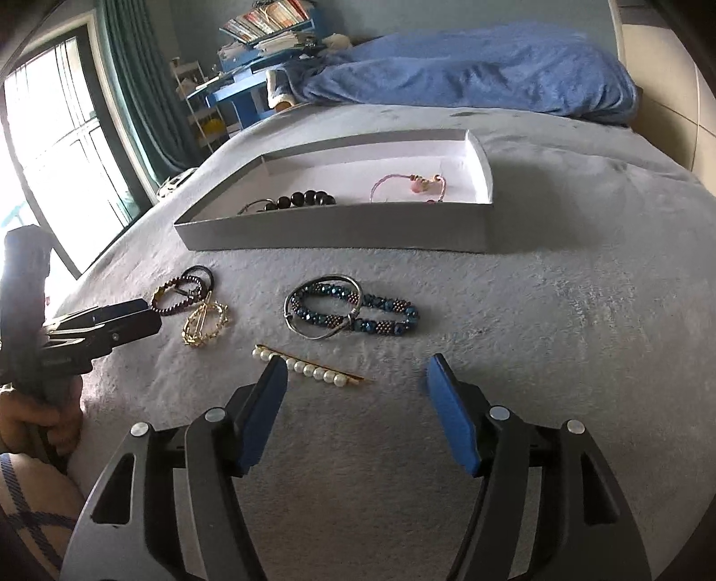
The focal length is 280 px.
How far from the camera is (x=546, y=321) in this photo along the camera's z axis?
0.120 meters

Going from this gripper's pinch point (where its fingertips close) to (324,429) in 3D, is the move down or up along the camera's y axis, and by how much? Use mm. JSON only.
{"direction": "down", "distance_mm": 22}

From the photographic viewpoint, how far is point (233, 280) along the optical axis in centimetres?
20.3

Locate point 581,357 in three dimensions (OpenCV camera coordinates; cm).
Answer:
(11.3, 3.2, 10.0)

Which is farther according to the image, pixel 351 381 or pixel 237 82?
pixel 237 82

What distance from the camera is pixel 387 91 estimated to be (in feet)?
2.494

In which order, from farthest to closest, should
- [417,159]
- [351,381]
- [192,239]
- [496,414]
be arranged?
[417,159]
[192,239]
[351,381]
[496,414]

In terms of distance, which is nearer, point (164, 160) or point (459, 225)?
point (459, 225)

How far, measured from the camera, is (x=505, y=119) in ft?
1.461

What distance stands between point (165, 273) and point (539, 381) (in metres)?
0.329

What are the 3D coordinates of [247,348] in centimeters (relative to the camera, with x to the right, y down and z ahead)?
(-6.2, 3.2, 15.0)

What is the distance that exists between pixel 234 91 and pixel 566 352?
186.0cm

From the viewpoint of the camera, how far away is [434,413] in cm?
10.4

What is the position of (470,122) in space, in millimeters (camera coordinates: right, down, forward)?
(226, -337, 431)

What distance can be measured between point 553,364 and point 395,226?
0.406ft

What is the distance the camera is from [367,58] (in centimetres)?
88.2

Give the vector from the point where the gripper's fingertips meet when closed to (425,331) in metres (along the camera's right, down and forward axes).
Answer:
(0.035, -0.017, 0.006)

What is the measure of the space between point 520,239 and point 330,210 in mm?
136

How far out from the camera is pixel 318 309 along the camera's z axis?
162 millimetres

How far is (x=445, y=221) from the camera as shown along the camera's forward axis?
15.8cm

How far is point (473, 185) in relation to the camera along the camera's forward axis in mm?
228

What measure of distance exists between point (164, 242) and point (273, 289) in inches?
9.91

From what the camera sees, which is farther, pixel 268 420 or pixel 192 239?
pixel 192 239

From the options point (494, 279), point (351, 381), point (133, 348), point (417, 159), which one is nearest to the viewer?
point (351, 381)

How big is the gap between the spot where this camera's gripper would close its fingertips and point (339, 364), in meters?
0.009

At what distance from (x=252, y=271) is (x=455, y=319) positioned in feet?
0.504

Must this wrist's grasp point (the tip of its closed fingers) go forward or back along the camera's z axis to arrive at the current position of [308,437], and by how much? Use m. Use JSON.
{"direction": "back", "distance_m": 0.023}
